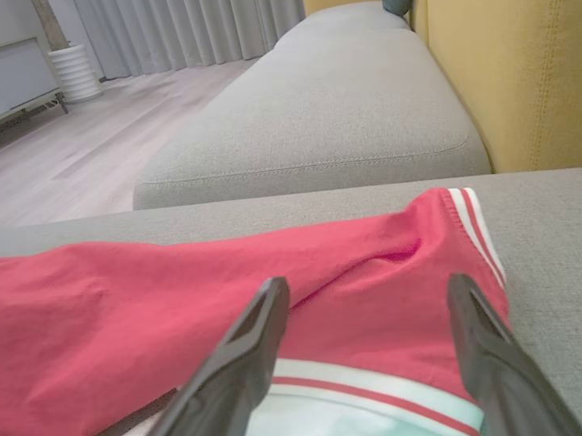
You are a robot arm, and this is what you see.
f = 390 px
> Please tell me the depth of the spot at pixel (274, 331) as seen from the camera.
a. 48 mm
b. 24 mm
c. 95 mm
c
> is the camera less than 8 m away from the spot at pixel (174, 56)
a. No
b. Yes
b
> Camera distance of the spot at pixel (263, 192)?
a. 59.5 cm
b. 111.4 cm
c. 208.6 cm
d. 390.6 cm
a
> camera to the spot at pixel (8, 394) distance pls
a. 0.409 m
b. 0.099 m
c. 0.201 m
c
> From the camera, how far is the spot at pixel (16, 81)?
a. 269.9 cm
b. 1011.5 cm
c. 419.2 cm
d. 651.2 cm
a
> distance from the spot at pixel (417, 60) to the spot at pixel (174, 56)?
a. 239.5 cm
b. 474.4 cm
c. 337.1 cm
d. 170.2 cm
c
